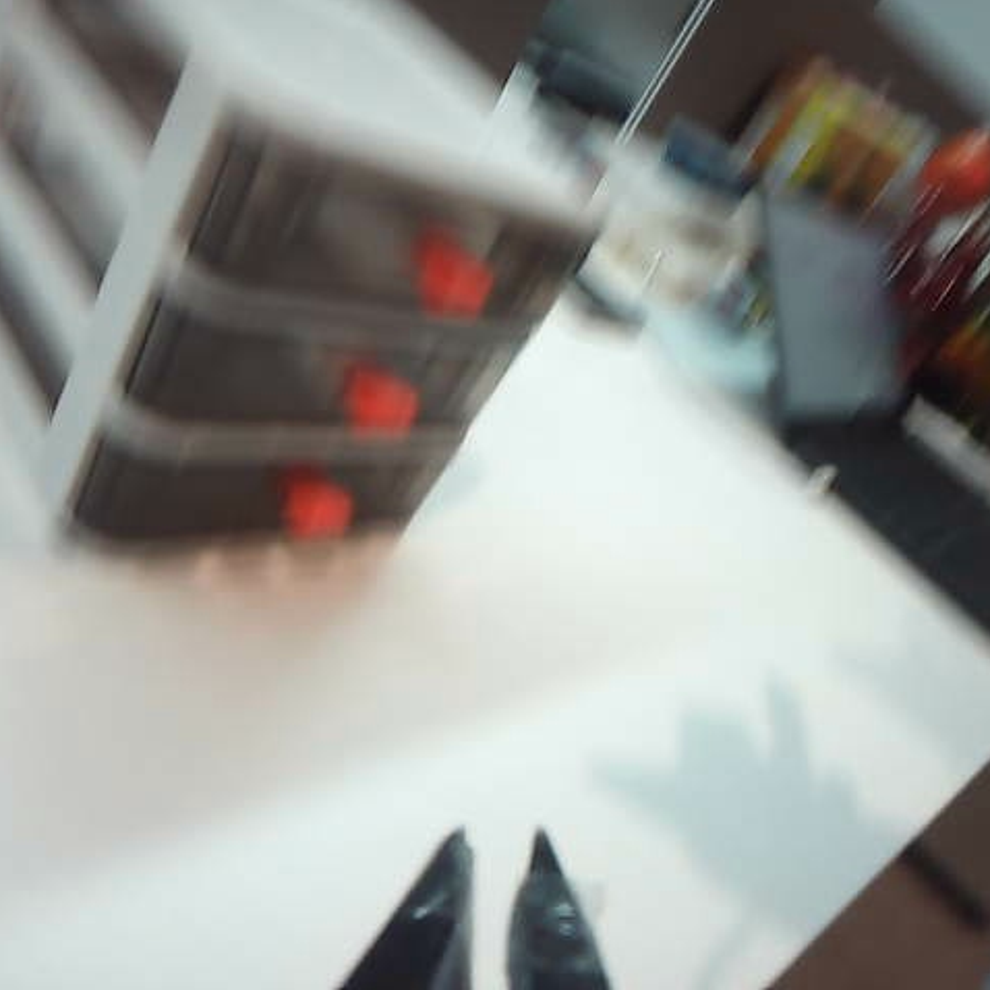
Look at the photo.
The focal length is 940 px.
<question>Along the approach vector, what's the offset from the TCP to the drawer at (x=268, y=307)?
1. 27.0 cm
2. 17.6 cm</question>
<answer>2</answer>
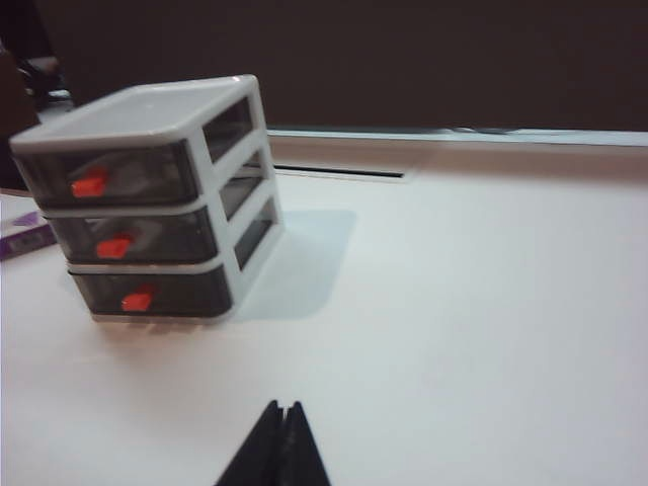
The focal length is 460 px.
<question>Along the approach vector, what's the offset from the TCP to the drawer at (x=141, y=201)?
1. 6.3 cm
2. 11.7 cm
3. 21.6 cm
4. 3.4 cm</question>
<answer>3</answer>
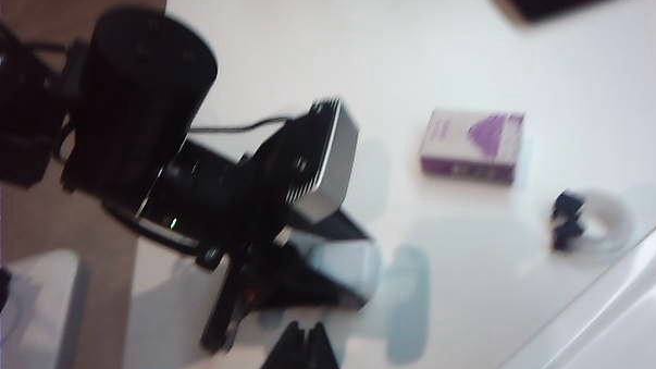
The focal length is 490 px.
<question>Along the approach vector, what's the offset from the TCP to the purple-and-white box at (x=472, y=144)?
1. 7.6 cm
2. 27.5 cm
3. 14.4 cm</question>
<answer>2</answer>
